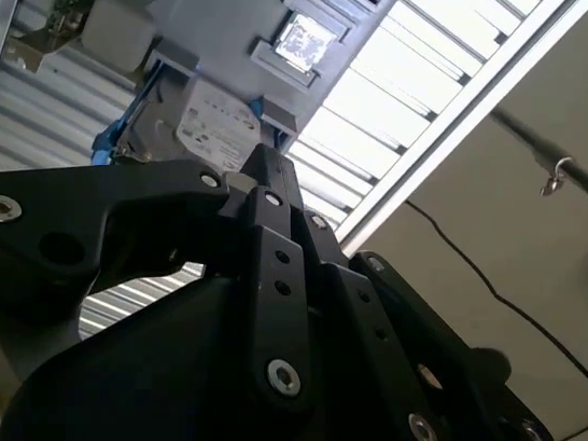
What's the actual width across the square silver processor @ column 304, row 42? 3.6 cm, roughly.
